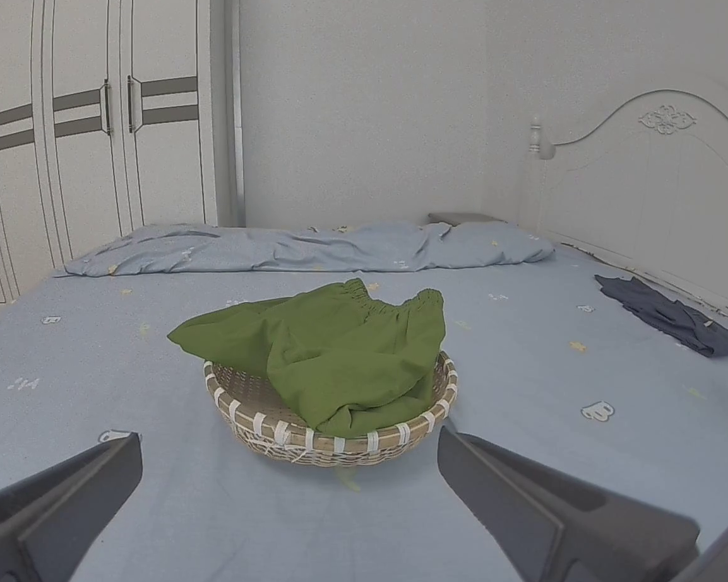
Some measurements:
Depth estimate for the surface at (64,270), please.
28.9 inches.
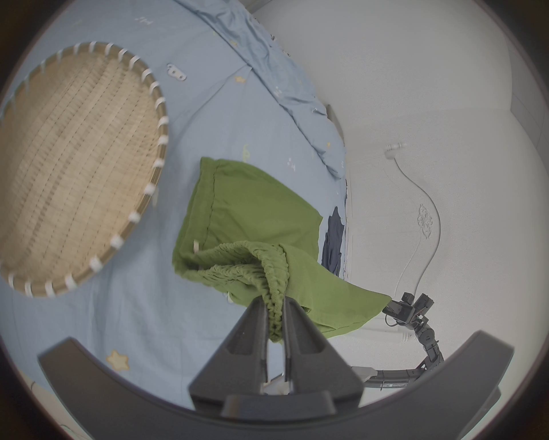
Depth estimate for the surface at (232,99), please.
11.5 inches.
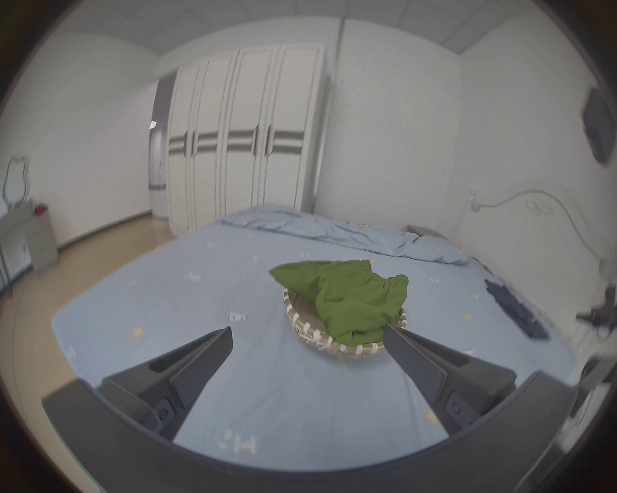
Depth estimate for the surface at (286,246), please.
30.4 inches.
